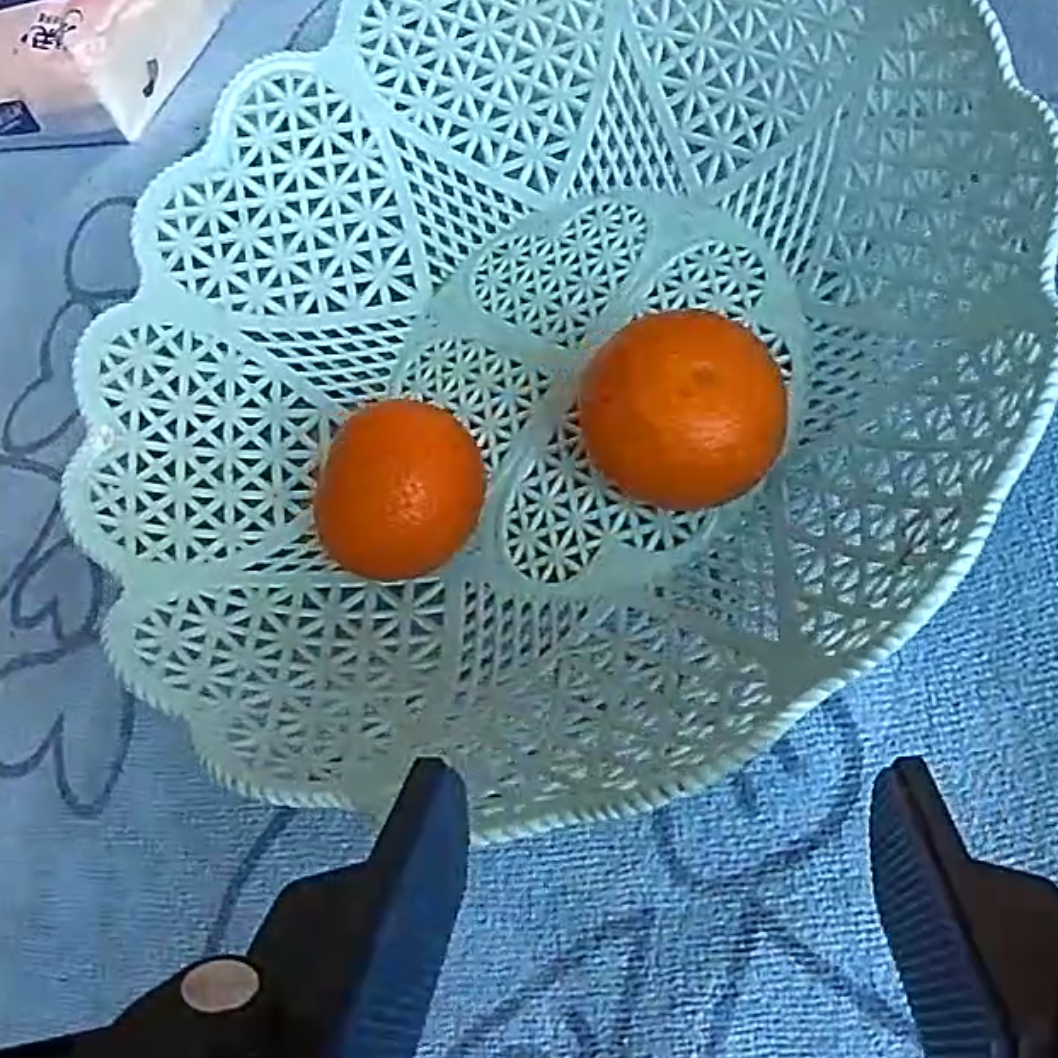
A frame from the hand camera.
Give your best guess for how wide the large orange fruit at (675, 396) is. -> Roughly 40 mm.
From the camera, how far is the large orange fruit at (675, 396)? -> I'd say 192 mm.
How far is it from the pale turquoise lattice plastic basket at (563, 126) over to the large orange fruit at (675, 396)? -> Close to 102 mm.
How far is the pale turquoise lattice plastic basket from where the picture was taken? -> It's roughly 253 mm from the lens.
